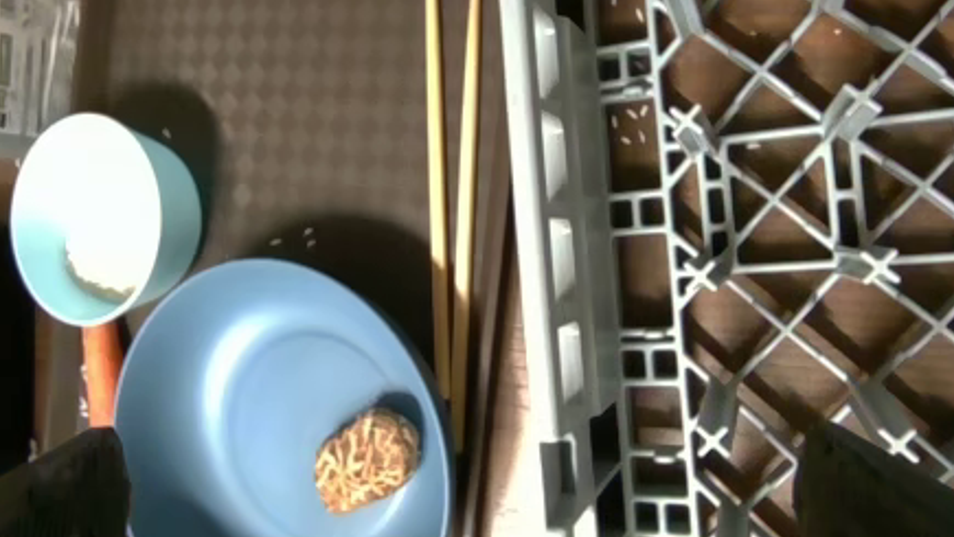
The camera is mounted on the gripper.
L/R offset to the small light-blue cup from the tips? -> 223 millimetres to the left.
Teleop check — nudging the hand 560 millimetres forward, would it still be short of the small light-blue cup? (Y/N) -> N.
